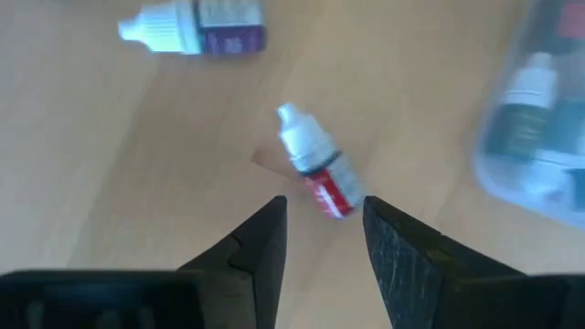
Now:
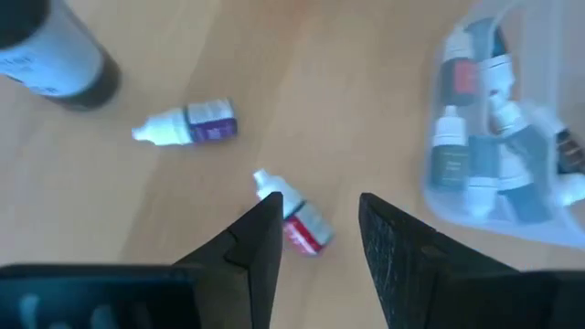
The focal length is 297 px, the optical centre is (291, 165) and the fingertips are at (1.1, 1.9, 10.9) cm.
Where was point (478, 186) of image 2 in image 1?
[546, 162]
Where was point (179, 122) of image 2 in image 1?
[186, 22]
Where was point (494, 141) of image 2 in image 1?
[583, 107]
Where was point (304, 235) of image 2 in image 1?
[332, 193]
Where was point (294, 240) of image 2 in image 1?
[319, 198]
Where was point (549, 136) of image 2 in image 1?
out of view
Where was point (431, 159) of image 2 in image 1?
[496, 119]
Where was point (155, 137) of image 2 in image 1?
[151, 39]
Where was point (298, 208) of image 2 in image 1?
[330, 160]
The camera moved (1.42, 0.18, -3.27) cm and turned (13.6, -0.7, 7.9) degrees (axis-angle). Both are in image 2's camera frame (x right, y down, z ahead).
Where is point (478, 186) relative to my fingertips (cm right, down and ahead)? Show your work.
Same point in image 1: (546, 162)
Lens distortion: small
With the camera's turn undone = (546, 162) rotated by (-13.6, 0.7, -7.9) degrees = (557, 197)
Parallax in x = 557 − 478 = 79 px
Pixels from centre = 557 − 291 = 266 px
Depth = (focal length × move right − pixels from centre × move ahead) ÷ parallax = (297 × 1.42 − 266 × (-3.27)) ÷ 79 = (421.74 − (-869.82)) ÷ 79 = 1291.56 ÷ 79 = 16.3 cm
Right of the camera = (x − centre x) × depth ÷ focal length = (478 − 291) × 16.3 ÷ 297 = 10.3 cm
Down from the camera = (y − centre y) × depth ÷ focal length = (186 − 165) × 16.3 ÷ 297 = 1.2 cm
From the fingertips = (right, down, depth) − fingertips = (10.3, 1.2, 16.3) − (1.1, 1.9, 10.9) = (9.2, -0.7, 5.4) cm
Between the fingers? no
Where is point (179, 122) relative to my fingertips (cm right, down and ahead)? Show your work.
Same point in image 1: (186, 22)
Lens distortion: small
With the camera's turn undone = (186, 22) rotated by (-13.6, 0.7, -7.9) degrees = (185, 115)
Parallax in y = 115 − 122 = -7 px, too small to triangulate
Depth ≈ 13.6 cm
Right of the camera = (x − centre x) × depth ÷ focal length = (179 − 291) × 13.6 ÷ 297 = -5.1 cm
Down from the camera = (y − centre y) × depth ÷ focal length = (122 − 165) × 13.6 ÷ 297 = -2.0 cm
From the fingertips = (right, down, depth) − fingertips = (-5.1, -2.0, 13.6) − (1.1, 1.9, 10.9) = (-6.2, -3.9, 2.7) cm
Between the fingers? no
